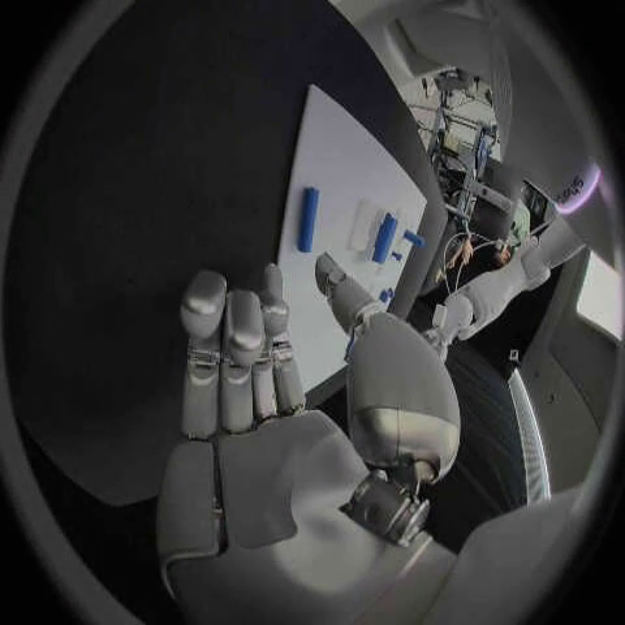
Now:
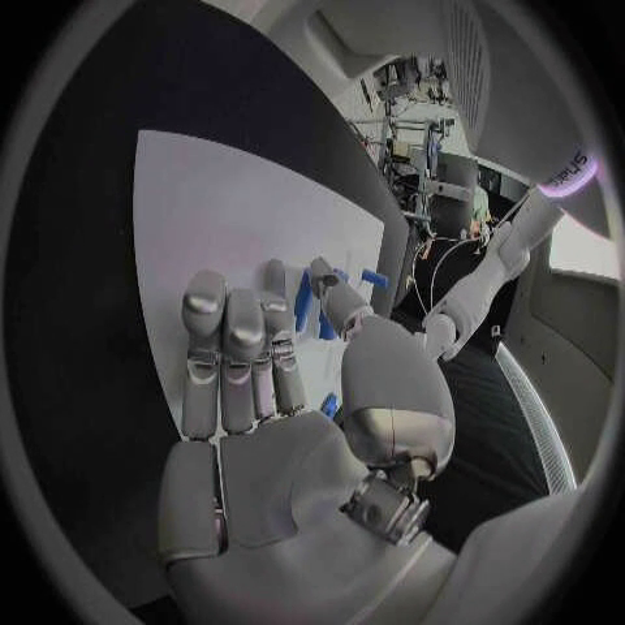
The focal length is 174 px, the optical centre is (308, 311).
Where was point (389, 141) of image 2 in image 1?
[441, 132]
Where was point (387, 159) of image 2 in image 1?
[436, 149]
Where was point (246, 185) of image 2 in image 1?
[353, 137]
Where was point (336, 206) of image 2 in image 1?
[396, 171]
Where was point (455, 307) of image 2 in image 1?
[476, 295]
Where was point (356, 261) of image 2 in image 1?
[400, 220]
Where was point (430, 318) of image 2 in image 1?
[452, 297]
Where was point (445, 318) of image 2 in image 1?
[466, 299]
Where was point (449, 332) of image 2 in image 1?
[467, 313]
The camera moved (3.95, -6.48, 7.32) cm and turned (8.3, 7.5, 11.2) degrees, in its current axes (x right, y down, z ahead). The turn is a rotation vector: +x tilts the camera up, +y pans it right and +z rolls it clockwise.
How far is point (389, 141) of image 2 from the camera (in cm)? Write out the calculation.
Match in image 1: (441, 132)
Lens distortion: too large to triangulate
Depth ≈ 97.2 cm
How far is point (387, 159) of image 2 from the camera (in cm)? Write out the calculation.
Match in image 1: (436, 149)
Lens distortion: too large to triangulate
Depth ≈ 102.4 cm
